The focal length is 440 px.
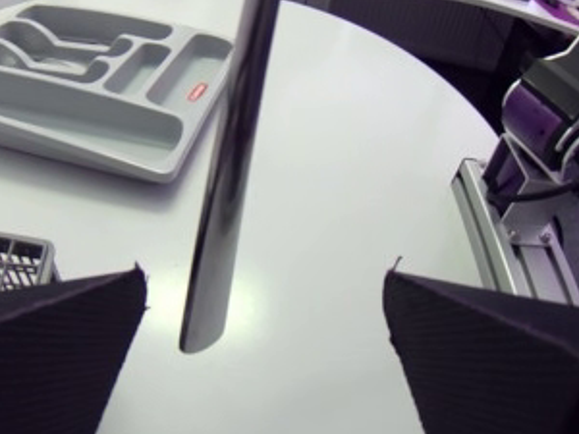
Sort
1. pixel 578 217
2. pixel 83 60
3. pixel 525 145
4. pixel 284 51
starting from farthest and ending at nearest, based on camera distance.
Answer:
1. pixel 578 217
2. pixel 284 51
3. pixel 83 60
4. pixel 525 145

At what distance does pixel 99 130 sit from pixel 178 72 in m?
0.135

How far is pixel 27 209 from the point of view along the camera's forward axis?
0.352 meters

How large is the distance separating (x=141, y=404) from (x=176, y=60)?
0.398m

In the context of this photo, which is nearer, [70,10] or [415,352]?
[415,352]

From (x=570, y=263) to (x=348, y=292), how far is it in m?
1.510

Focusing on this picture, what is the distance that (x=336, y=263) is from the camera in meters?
0.370

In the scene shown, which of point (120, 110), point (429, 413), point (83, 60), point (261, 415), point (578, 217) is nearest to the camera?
point (429, 413)

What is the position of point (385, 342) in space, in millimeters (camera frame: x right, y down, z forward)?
(74, 98, 324)

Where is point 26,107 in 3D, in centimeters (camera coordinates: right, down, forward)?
(-30.8, -12.2, 43.3)

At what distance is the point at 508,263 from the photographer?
34.0 centimetres

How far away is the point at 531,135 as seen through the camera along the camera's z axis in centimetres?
31.9

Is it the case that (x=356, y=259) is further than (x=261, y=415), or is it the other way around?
(x=356, y=259)

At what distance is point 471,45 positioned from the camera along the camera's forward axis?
2184 millimetres

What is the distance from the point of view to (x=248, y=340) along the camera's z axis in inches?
12.20

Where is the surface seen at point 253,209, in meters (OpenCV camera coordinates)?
(-0.032, -0.007, 0.397)

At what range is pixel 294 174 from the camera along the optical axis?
43.8 centimetres

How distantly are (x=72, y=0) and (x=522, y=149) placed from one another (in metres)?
0.788

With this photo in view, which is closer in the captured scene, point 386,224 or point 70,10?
point 386,224

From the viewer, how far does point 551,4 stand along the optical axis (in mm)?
1285

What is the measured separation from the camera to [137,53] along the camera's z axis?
489 millimetres

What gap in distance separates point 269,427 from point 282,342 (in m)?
0.067

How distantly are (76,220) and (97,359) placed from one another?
1.025 ft
